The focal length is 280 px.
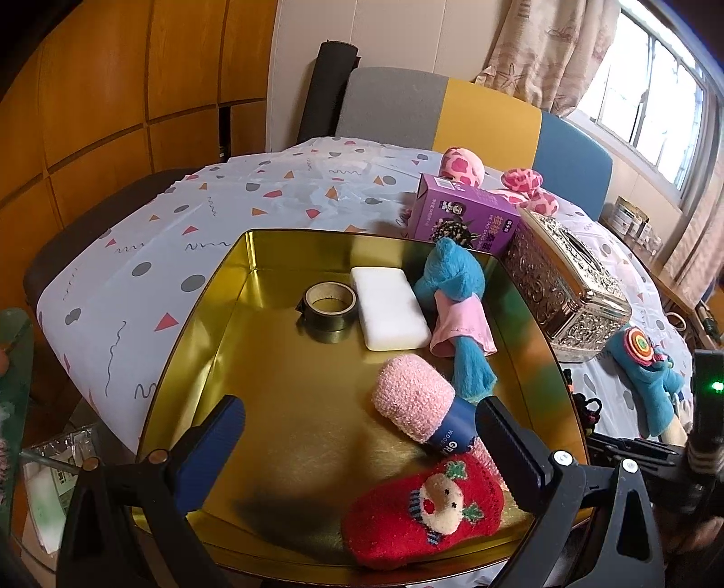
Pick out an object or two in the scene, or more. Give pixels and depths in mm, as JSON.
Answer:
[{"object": "gold tray", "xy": [280, 408], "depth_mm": 191}]

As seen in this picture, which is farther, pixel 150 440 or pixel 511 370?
pixel 511 370

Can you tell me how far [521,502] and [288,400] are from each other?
0.170 m

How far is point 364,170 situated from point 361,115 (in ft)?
1.752

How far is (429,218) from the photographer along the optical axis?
0.287 meters

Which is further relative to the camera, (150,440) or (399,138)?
(399,138)

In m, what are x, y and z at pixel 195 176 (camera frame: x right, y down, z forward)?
(-0.390, -0.330, 0.514)

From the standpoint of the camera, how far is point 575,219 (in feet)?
1.889

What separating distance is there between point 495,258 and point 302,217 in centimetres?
27.4

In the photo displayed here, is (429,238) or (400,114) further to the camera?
(400,114)

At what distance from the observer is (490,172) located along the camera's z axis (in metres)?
0.732

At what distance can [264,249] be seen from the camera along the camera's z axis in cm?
27.8

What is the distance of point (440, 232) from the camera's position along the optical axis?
298 millimetres

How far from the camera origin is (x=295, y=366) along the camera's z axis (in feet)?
0.712

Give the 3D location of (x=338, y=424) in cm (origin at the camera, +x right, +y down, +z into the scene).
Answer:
(-1.5, 7.8, 18.8)

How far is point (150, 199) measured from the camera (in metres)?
0.447

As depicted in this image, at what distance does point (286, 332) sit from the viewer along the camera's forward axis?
240 millimetres

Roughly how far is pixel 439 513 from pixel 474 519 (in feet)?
0.079
